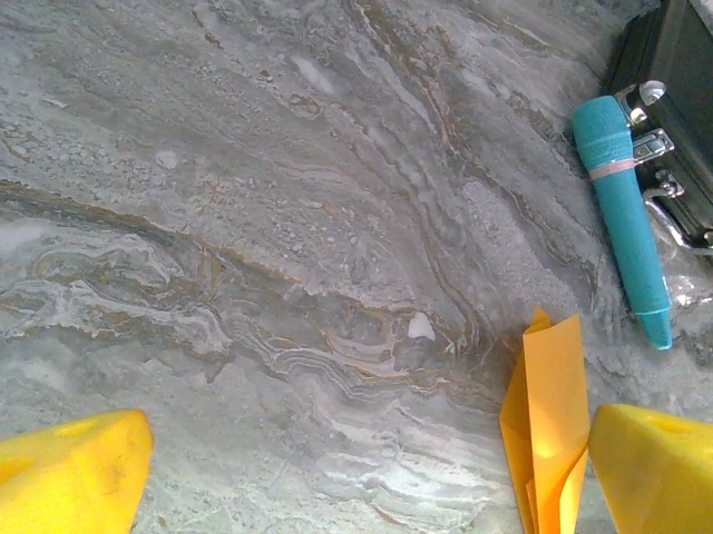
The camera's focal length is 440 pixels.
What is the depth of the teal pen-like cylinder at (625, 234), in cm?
40.8
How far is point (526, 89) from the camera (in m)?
0.402
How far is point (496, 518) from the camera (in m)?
0.284
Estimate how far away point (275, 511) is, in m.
0.218
